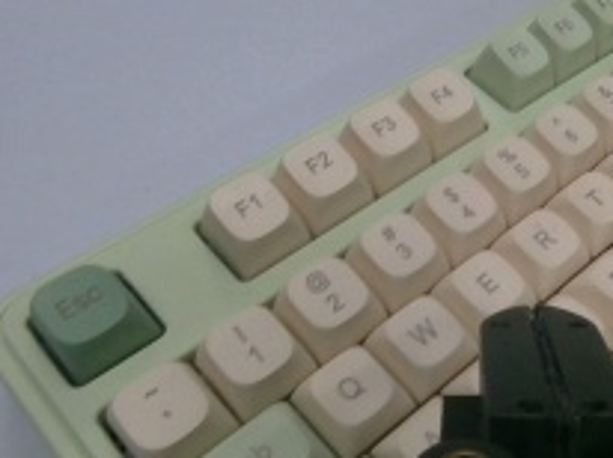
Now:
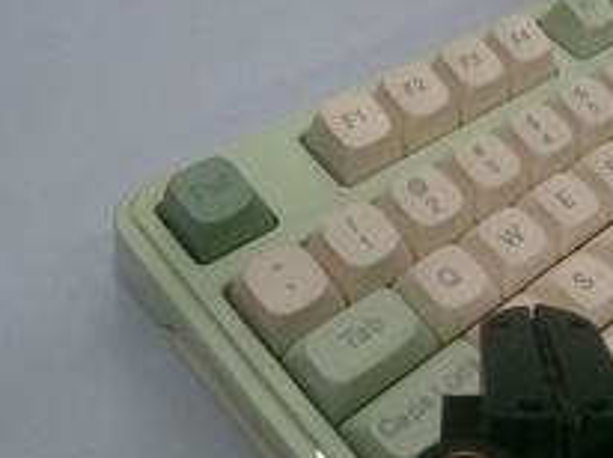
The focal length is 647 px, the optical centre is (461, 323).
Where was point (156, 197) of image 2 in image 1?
[24, 313]
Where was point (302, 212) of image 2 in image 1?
[192, 315]
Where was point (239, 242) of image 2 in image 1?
[119, 357]
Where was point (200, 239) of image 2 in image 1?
[72, 359]
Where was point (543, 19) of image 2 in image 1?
[471, 68]
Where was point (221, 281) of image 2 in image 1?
[96, 405]
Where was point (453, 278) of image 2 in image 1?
[355, 388]
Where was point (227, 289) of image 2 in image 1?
[102, 416]
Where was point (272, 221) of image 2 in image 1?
[158, 328]
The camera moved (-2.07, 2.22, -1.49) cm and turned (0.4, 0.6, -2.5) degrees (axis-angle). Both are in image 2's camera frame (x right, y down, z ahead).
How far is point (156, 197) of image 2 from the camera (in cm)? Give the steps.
In image 1: (24, 313)
Lens distortion: small
Corrected for the turn = (24, 313) rotated by (-0.4, -0.6, 2.5) degrees = (15, 298)
Disparity in x = 15 - 156 = -141 px
Pixels from centre = 15 - 461 = -446 px
Depth = (focal length * move right - pixels from centre * move ahead) / disparity = (647 * (-2.07) - (-446) * (-1.49)) / (-141) = (-1339.29 - 664.54) / (-141) = -2003.83 / (-141) = 14.2 cm
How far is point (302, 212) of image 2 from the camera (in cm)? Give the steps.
In image 1: (192, 315)
Lens distortion: small
Corrected for the turn = (192, 315) rotated by (-0.4, -0.6, 2.5) degrees = (185, 308)
Disparity in x = 185 - 302 = -117 px
Pixels from centre = 185 - 461 = -276 px
Depth = (focal length * move right - pixels from centre * move ahead) / disparity = (647 * (-2.07) - (-276) * (-1.49)) / (-117) = (-1339.29 - 411.24) / (-117) = -1750.53 / (-117) = 15.0 cm
